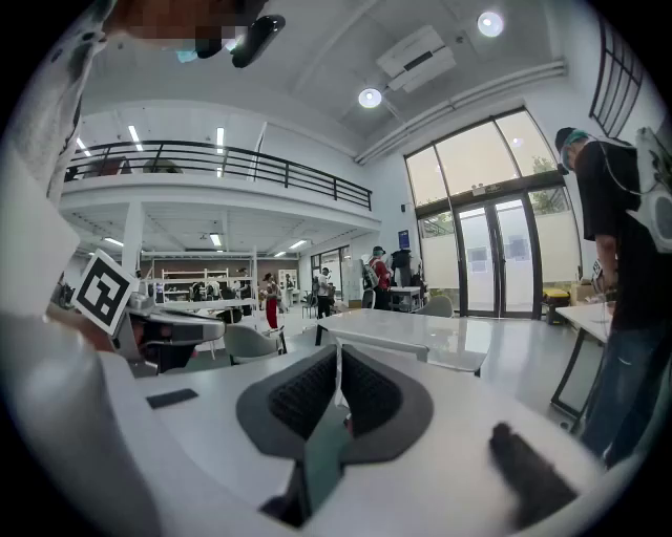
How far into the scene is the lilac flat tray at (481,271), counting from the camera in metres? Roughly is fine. I don't see the lilac flat tray anywhere in the frame.
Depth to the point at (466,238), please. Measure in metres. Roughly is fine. Approx. 2.9 m
